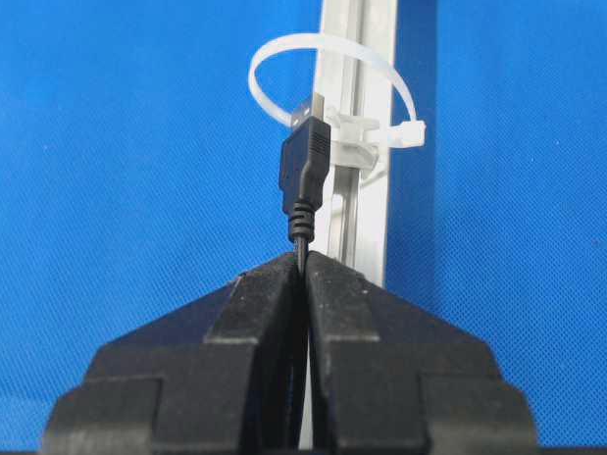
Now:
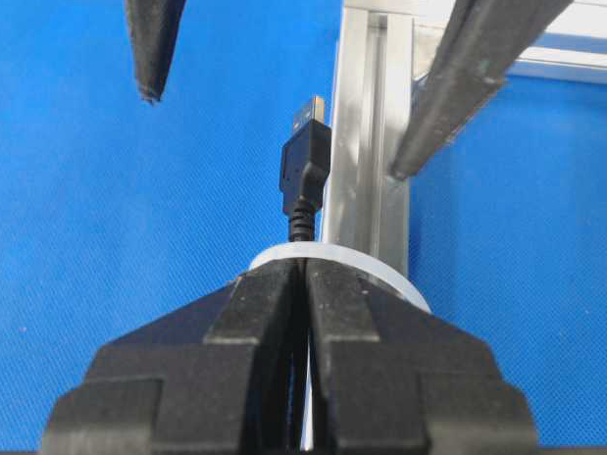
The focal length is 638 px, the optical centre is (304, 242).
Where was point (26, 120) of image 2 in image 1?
out of view
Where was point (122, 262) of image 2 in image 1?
[134, 96]
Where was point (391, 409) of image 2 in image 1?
on the gripper
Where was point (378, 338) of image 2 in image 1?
on the gripper
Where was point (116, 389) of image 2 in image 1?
on the gripper
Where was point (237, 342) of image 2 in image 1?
on the gripper
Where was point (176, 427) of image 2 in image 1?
on the gripper
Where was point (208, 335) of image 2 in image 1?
on the gripper
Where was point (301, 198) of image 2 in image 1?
moved
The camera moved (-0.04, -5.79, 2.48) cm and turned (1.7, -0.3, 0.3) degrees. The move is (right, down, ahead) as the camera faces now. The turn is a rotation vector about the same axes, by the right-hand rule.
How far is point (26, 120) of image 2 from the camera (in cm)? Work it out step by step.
Match in image 1: out of view, so can't triangulate
Estimated depth ~ 26.2 cm
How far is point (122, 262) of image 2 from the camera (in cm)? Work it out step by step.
Match in image 1: (134, 96)
Lens distortion: small
Without the rotation = (134, 96) rotated by (-1.7, 0.3, -0.3) degrees = (138, 117)
Disparity in y = 117 - 262 = -145 px
Pixels from centre = 117 - 242 = -125 px
Depth = (focal length * move down - pixels from centre * move ahead) / disparity = (638 * (-5.79) - (-125) * 2.48) / (-145) = (-3694.02 - (-310)) / (-145) = -3384.02 / (-145) = 23.3 cm
